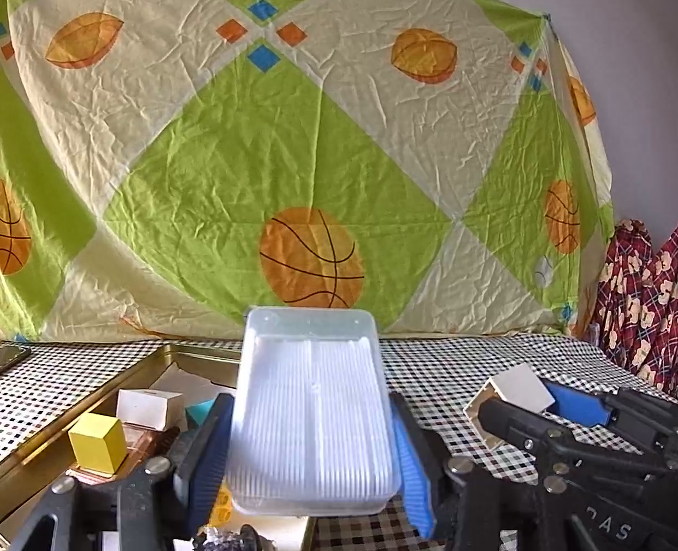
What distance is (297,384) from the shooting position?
0.109m

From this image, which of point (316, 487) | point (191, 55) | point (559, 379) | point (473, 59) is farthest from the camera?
point (473, 59)

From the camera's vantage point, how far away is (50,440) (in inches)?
5.87

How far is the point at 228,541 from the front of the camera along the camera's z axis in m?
0.119

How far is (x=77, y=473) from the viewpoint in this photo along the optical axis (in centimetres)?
13.0

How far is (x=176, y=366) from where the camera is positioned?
0.335 m

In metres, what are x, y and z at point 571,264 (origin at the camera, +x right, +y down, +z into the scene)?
(0.520, -0.042, 0.614)

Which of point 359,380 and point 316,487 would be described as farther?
point 359,380

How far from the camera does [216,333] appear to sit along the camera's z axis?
48.3cm

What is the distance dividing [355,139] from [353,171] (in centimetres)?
5.0

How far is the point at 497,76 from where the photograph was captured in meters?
0.525

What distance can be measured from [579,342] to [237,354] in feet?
2.088

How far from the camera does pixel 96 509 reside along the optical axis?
0.164ft

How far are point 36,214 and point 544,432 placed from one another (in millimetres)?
613

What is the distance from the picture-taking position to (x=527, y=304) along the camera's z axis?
0.603 m

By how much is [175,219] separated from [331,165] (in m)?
0.230

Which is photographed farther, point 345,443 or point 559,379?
point 559,379

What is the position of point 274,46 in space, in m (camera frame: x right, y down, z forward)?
(-0.085, -0.347, 0.409)

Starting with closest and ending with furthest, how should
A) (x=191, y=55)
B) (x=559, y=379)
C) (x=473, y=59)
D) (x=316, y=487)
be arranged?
(x=316, y=487) → (x=191, y=55) → (x=559, y=379) → (x=473, y=59)

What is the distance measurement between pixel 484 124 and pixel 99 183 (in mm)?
633

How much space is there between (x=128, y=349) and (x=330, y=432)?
454mm

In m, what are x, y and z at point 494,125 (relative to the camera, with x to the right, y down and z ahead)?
(0.291, -0.285, 0.531)

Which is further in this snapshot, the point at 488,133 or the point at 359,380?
the point at 488,133
